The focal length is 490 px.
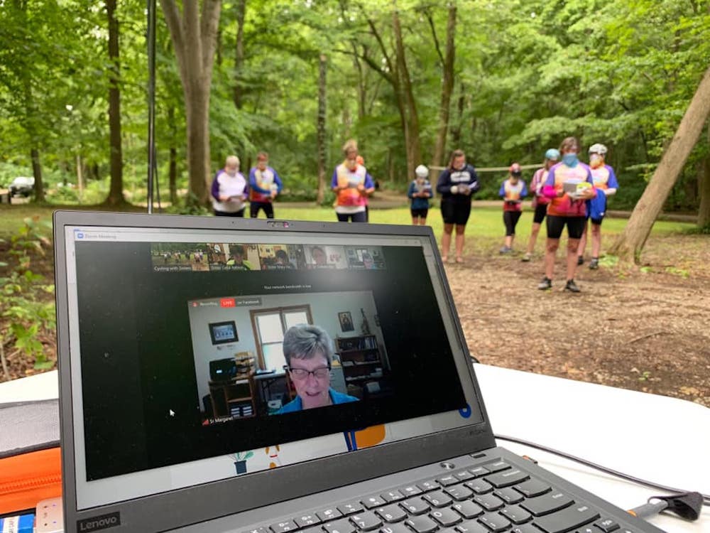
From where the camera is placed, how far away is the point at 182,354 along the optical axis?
1.44 feet

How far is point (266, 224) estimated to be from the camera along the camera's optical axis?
55 centimetres

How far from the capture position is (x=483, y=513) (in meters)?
0.43

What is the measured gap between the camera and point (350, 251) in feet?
1.95

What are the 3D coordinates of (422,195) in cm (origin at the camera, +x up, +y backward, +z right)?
(50, -349, 48)

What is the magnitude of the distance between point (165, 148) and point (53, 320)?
2.61 ft

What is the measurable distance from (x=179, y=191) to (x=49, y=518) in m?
1.97

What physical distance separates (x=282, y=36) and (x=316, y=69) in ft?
1.12

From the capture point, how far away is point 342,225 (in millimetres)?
594

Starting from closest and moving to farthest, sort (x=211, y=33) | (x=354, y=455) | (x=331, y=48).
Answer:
(x=354, y=455) < (x=211, y=33) < (x=331, y=48)

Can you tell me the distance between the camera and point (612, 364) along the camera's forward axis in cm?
147

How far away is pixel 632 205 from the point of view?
1.61m

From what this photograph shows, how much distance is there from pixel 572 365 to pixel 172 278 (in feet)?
4.72

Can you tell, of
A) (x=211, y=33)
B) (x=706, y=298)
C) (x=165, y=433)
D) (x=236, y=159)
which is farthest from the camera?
(x=236, y=159)

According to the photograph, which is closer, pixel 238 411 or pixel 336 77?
pixel 238 411

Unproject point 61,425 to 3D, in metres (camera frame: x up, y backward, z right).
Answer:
(-0.12, -0.37, -0.22)

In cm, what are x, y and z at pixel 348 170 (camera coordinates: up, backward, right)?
(62, -318, -4)

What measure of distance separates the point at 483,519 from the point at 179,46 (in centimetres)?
199

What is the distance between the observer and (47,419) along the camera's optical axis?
0.55 m

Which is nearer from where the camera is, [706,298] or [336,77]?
[706,298]

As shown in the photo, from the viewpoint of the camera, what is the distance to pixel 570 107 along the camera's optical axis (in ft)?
6.25

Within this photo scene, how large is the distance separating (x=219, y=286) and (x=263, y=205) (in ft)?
10.1

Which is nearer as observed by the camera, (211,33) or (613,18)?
(613,18)
